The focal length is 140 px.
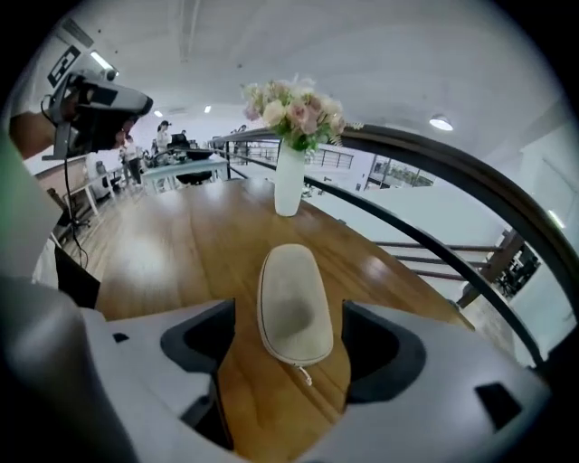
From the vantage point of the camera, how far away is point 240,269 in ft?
0.722

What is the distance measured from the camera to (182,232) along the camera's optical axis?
277 millimetres

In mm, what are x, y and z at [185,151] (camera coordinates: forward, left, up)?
(1111, 1082, 873)

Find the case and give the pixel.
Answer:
(294, 303)

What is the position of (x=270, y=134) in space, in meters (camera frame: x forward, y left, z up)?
(0.669, 0.106, 0.564)

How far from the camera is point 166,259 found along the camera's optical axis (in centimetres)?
20.6

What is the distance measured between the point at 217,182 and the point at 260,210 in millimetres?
385

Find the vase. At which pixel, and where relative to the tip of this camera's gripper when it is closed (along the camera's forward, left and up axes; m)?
(289, 181), offset (0.215, -0.009, 0.183)

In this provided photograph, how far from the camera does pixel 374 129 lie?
0.928 ft

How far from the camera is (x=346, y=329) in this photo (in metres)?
0.071

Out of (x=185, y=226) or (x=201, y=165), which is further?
(x=201, y=165)

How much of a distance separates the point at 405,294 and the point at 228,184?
71.6 cm

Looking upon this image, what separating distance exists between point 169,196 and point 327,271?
628 millimetres

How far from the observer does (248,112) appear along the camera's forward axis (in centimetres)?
21.0

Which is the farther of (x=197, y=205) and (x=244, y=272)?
(x=197, y=205)

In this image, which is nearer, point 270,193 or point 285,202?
point 285,202

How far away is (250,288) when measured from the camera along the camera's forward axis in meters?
0.192

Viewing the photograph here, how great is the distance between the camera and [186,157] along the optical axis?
1.112m

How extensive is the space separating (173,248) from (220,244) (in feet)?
0.339
